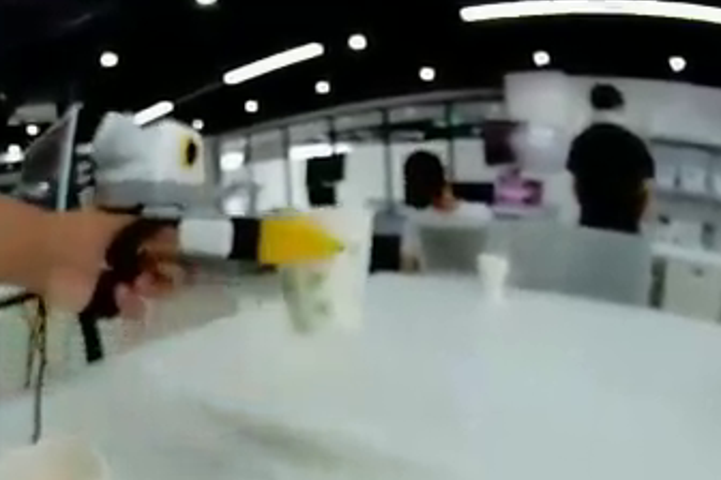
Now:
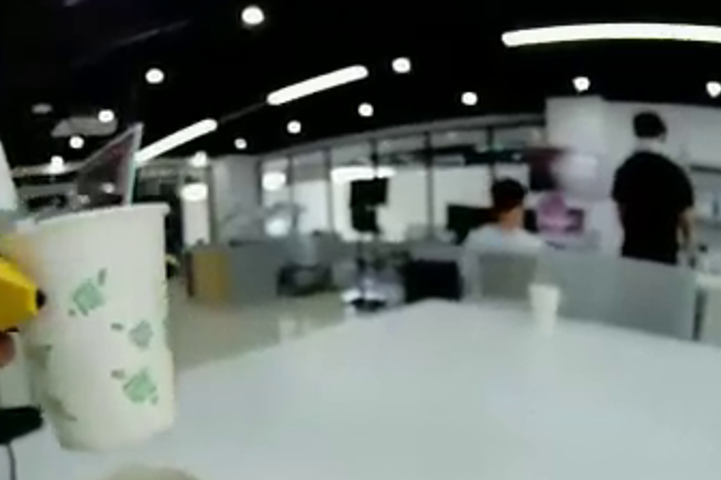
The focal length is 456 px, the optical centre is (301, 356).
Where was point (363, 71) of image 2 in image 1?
[319, 49]
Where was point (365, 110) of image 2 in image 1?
[322, 87]
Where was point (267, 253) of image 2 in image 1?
hidden
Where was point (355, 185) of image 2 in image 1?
[311, 162]
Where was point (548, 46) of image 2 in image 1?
[507, 21]
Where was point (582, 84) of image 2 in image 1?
[542, 59]
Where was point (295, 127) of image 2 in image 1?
[252, 106]
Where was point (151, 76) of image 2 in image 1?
[105, 59]
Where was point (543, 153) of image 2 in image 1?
[501, 126]
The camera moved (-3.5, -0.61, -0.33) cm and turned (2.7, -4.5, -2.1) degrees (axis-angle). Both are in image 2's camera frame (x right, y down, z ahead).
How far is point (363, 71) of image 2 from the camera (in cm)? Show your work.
In image 1: (319, 49)
Lens distortion: too large to triangulate
Depth ≈ 380.6 cm
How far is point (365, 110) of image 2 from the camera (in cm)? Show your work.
In image 1: (322, 87)
Lens distortion: too large to triangulate
Depth ≈ 531.0 cm
